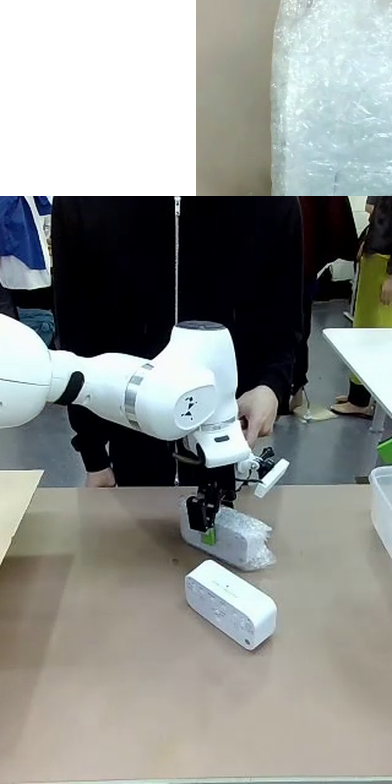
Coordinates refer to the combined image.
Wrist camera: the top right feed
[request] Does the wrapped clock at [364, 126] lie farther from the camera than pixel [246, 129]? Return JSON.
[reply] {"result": false}
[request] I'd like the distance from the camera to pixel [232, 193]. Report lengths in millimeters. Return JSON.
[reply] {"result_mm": 198}
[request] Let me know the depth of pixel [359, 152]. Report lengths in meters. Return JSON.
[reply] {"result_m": 0.094}
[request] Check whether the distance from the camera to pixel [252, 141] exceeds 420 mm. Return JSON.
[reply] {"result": false}
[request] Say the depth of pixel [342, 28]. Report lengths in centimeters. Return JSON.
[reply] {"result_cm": 9.0}
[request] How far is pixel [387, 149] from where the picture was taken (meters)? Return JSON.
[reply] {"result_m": 0.093}
